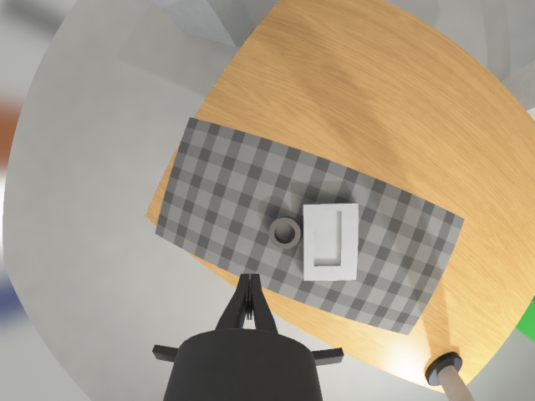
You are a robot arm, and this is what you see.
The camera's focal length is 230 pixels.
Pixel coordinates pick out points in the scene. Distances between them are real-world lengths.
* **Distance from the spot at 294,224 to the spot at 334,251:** 7.5 centimetres
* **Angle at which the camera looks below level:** 78 degrees
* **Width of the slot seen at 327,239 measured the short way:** 4.1 centimetres
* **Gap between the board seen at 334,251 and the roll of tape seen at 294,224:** 0.4 centimetres
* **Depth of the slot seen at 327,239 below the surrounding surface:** 0.7 centimetres
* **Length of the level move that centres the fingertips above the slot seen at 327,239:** 6.6 centimetres
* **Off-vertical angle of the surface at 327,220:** 90 degrees
